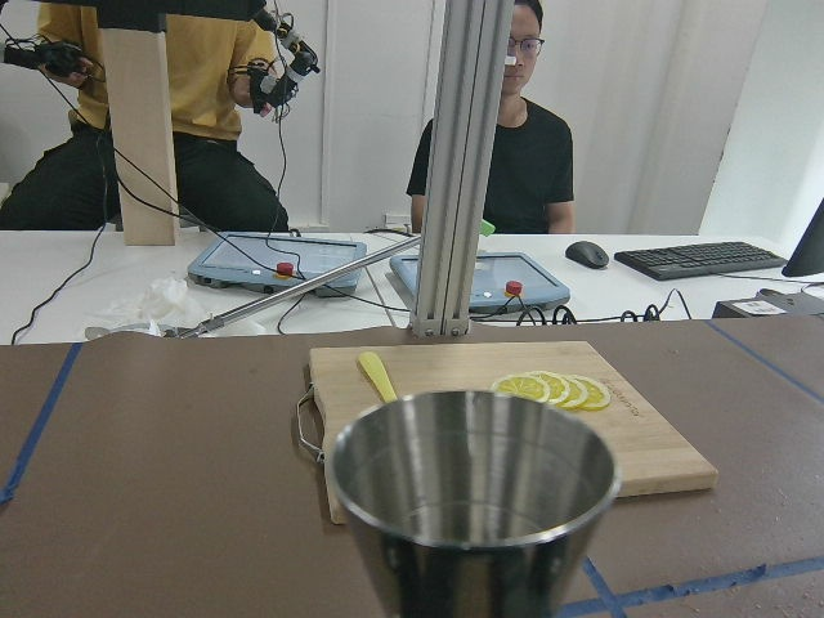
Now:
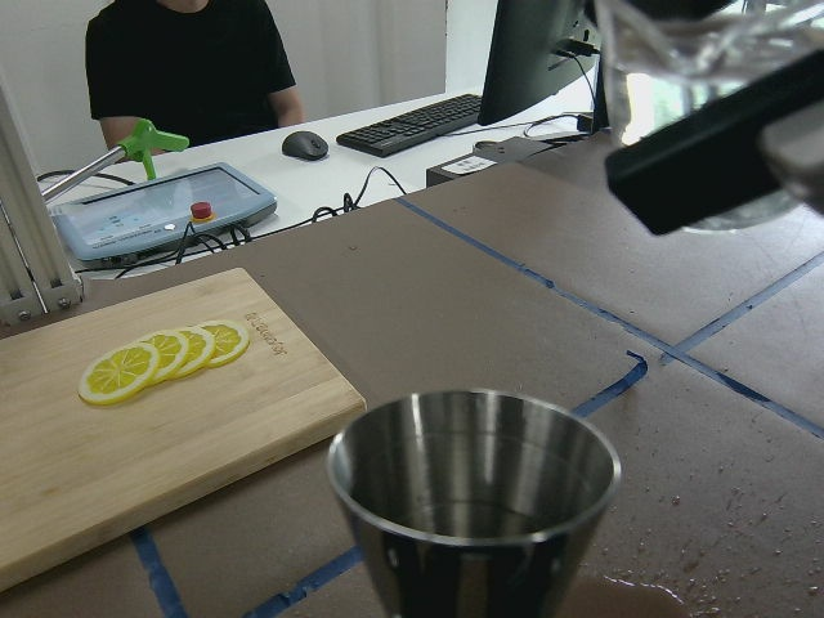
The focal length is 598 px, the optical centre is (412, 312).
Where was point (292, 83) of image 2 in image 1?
[571, 198]
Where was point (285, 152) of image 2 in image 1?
[568, 256]
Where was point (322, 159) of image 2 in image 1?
[601, 269]
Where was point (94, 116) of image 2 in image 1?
[408, 192]
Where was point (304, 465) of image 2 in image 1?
[666, 504]
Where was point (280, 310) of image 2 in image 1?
[628, 383]
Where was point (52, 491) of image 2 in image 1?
hidden
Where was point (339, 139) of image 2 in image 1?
[617, 256]
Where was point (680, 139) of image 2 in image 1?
out of view
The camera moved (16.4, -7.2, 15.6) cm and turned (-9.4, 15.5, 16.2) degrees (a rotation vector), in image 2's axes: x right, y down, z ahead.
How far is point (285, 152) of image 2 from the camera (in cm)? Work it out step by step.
Same point in image 1: (568, 256)
Lens distortion: small
Without the rotation = (568, 256) rotated by (9.4, -15.5, -16.2) degrees = (371, 139)
Disparity in x = 371 - 285 = 86 px
Pixels from centre = 371 - 412 = -41 px
Depth = (focal length * move right - pixels from centre * move ahead) / disparity = (598 * 16.4 - (-41) * 15.6) / 86 = (9807.2 - (-639.6)) / 86 = 10446.8 / 86 = 121.5 cm
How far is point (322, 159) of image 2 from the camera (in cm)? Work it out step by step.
Same point in image 1: (601, 269)
Lens distortion: small
Without the rotation = (601, 269) rotated by (9.4, -15.5, -16.2) degrees = (405, 145)
Disparity in x = 405 - 322 = 83 px
Pixels from centre = 405 - 412 = -7 px
Depth = (focal length * move right - pixels from centre * move ahead) / disparity = (598 * 16.4 - (-7) * 15.6) / 83 = (9807.2 - (-109.2)) / 83 = 9916.4 / 83 = 119.5 cm
